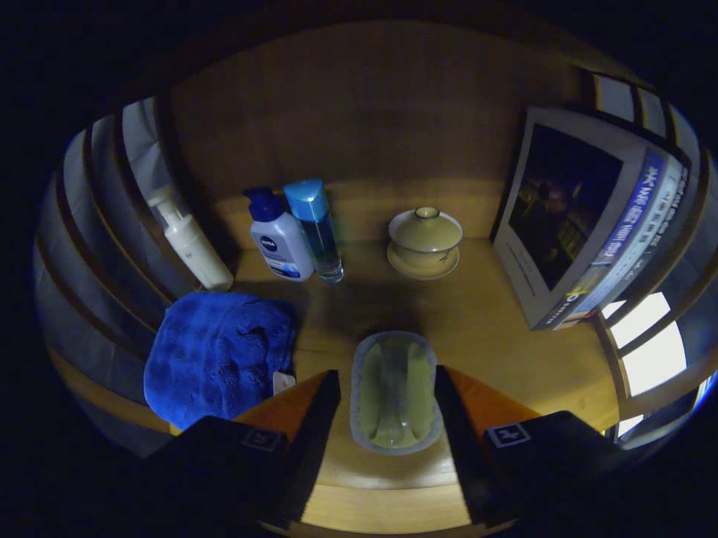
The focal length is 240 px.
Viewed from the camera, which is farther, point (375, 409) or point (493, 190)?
point (493, 190)

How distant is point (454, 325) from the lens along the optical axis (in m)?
0.232

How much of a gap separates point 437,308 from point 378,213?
17.2 cm

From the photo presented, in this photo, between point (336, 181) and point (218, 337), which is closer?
point (218, 337)

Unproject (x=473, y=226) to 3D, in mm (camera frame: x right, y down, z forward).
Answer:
(171, -75, 328)

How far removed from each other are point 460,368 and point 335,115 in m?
0.341

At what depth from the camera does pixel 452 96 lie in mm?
187

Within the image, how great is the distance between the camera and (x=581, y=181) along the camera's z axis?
116 mm

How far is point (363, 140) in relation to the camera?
0.822 ft

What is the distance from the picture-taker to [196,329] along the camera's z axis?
18.4 cm

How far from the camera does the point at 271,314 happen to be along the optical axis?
218 millimetres

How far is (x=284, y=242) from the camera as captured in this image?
26.6 centimetres

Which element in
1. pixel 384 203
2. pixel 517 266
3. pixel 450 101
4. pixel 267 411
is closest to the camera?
pixel 267 411

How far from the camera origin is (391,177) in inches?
11.29

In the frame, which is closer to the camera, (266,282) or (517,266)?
(517,266)

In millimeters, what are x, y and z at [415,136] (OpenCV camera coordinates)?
(62, -182, 239)

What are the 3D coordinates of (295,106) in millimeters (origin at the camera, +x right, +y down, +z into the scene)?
(-85, -221, 214)

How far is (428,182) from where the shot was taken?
28.6 centimetres

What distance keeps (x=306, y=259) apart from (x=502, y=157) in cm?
29.8

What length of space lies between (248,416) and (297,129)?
0.316 metres

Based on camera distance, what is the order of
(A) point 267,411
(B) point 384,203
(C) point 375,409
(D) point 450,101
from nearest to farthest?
(A) point 267,411, (C) point 375,409, (D) point 450,101, (B) point 384,203

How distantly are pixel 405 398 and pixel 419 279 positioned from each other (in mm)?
173

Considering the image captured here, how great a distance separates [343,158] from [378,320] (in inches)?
8.96
